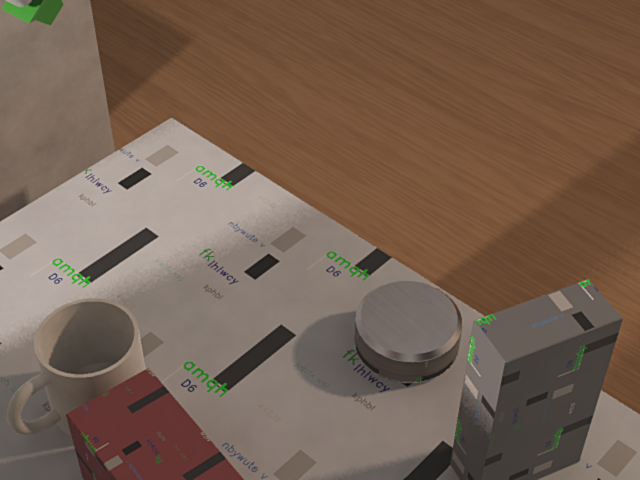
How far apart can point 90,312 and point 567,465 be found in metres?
0.375

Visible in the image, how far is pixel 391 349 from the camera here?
837mm

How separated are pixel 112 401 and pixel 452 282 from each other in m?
1.381

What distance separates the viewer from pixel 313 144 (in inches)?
92.81

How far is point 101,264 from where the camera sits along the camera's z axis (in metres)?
0.949

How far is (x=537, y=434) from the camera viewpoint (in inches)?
29.41

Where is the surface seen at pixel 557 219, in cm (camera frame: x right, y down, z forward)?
(48.0, -4.1, 219.4)

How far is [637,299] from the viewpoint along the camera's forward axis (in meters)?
2.040

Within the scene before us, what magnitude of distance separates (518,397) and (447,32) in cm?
206.6

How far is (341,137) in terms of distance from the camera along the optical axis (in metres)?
2.375

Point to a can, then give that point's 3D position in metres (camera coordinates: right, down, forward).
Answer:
(407, 331), at (0.069, 0.072, 0.850)

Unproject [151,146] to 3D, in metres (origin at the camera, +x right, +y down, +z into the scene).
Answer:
(-0.165, -0.092, 1.063)

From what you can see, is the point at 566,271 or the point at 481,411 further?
the point at 566,271

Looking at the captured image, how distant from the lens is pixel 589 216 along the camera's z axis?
2201 mm

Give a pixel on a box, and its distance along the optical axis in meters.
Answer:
(533, 385), 0.699 meters

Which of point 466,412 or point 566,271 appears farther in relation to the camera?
point 566,271

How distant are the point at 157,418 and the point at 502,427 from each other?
232 mm

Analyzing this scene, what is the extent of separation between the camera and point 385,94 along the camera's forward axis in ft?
8.156

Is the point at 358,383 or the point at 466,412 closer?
the point at 466,412
